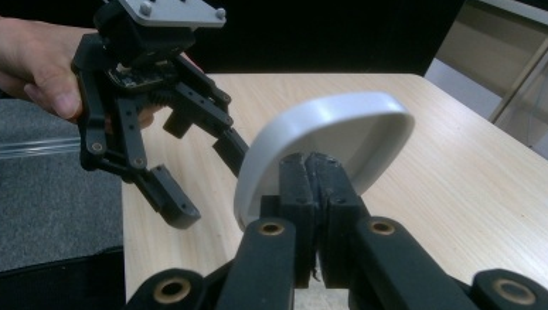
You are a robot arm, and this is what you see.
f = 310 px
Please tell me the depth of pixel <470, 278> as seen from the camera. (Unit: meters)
approx. 0.277 meters
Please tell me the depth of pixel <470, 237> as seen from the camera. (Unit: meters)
approx. 0.318 meters
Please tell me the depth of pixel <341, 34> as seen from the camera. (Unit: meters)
approx. 1.007 meters
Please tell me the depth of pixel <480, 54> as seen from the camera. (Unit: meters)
approx. 1.606 meters
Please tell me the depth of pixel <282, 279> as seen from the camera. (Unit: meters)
approx. 0.054 meters
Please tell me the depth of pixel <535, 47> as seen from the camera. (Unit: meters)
approx. 1.398 meters
